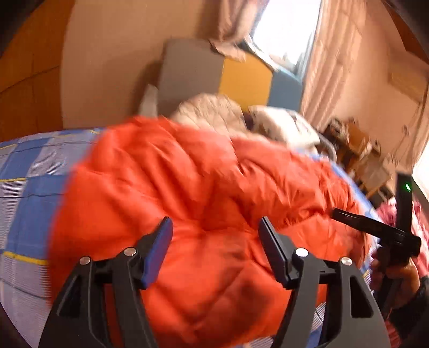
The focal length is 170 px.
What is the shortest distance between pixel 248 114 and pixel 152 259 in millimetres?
960

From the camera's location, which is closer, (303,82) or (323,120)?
(303,82)

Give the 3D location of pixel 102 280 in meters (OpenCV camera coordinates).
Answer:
(-0.054, 0.050, 0.055)

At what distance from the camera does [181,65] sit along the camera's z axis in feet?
2.558

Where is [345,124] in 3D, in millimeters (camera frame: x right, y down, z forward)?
(1855, -764, 1675)

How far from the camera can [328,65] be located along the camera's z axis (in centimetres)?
96.1

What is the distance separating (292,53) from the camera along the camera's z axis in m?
1.102

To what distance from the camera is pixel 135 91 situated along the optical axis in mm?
1021

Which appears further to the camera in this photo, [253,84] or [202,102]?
[253,84]

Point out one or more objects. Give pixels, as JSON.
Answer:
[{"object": "blue checked sheet", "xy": [24, 166]}]

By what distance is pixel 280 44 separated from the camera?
105.1cm

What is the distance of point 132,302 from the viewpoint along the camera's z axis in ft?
0.131

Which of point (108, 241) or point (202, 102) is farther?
point (202, 102)

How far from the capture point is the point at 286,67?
119.3 centimetres

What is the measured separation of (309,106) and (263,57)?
0.684 meters

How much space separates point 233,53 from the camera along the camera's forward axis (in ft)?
2.730

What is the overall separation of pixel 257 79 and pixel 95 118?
1289mm

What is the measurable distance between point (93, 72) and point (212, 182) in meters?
1.388
